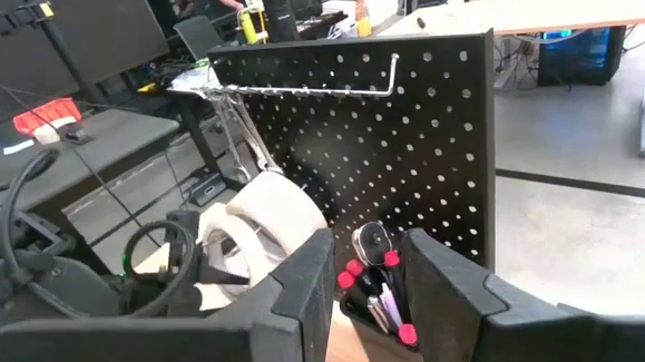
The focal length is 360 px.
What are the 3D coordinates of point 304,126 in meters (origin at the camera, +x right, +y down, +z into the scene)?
(-0.018, -0.055, 0.367)

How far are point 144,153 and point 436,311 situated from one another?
1037 mm

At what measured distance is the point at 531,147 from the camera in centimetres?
221.5

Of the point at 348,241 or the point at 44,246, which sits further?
the point at 348,241

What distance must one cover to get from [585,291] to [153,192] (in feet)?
9.878

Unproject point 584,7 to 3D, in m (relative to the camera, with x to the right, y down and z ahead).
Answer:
(1.360, -0.903, 1.797)

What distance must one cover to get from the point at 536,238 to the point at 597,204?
0.385 m

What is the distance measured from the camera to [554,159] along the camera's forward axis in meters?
2.053

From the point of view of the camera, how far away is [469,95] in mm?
237

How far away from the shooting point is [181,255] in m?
0.355

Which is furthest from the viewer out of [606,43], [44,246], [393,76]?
[606,43]

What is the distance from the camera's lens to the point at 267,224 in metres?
0.386

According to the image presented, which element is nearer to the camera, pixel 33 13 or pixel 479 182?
pixel 479 182

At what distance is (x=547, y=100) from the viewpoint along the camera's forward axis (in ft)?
8.591

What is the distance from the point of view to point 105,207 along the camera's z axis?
3084 millimetres

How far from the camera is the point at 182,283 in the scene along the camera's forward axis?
0.310 metres

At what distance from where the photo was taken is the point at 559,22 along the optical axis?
1707 millimetres

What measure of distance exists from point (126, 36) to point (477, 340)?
11.783 ft

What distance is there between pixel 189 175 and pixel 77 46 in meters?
1.266

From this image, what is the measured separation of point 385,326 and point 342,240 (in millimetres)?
160

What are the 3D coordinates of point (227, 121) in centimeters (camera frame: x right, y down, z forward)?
(-10.1, -6.4, 39.3)

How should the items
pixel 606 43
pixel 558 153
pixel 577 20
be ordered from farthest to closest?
pixel 606 43 → pixel 558 153 → pixel 577 20
